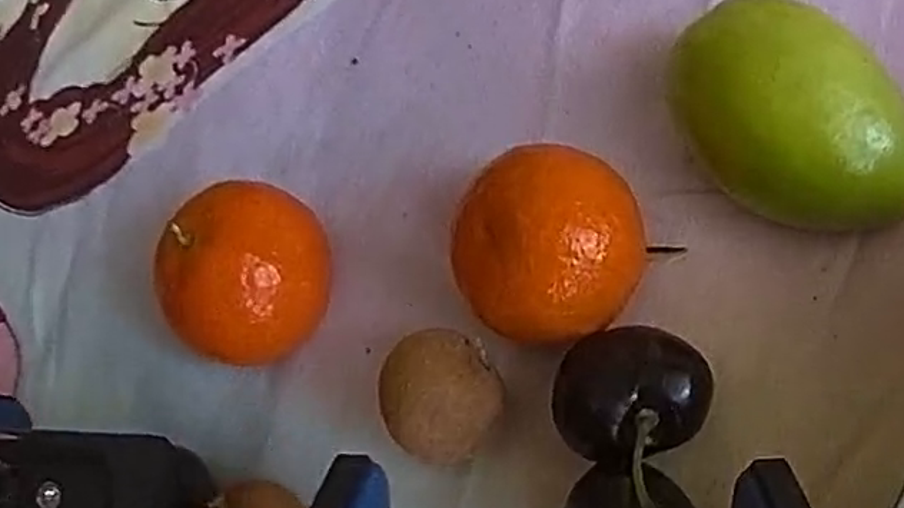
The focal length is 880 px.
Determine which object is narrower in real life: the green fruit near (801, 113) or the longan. The longan
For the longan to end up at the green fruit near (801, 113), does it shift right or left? Right
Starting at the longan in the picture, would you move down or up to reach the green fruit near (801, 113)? Up
